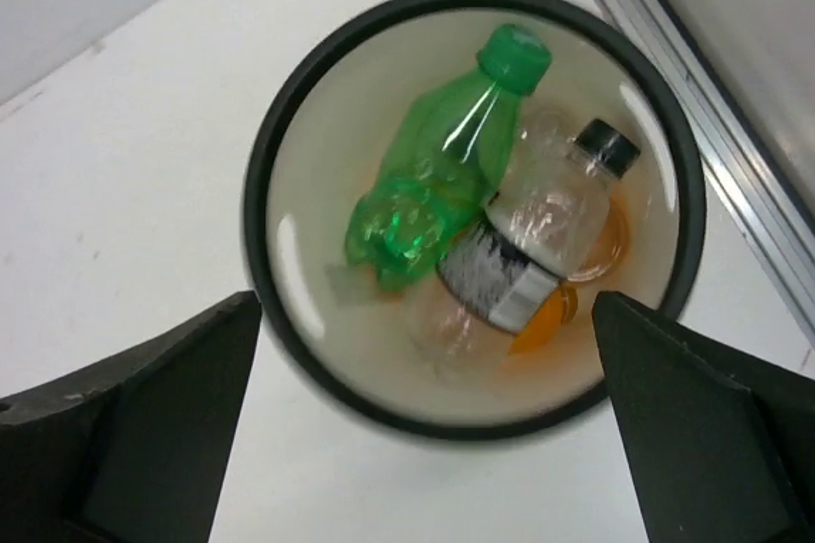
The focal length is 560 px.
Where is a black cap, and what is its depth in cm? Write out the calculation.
Position in the image: (599, 140)
Opposite edges: (585, 128), (630, 165)
Size in the image = √((630 - 585)² + (165 - 128)²) = 58 px
True size ≈ 2.9 cm
Distance from the camera = focal length · true size / size in the image = 560 · 2.9 / 58 = 28.0 cm
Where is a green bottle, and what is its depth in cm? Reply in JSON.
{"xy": [470, 122], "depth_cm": 27.9}
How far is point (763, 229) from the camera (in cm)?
43.8
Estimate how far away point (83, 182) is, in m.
0.569
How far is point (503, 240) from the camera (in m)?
0.285
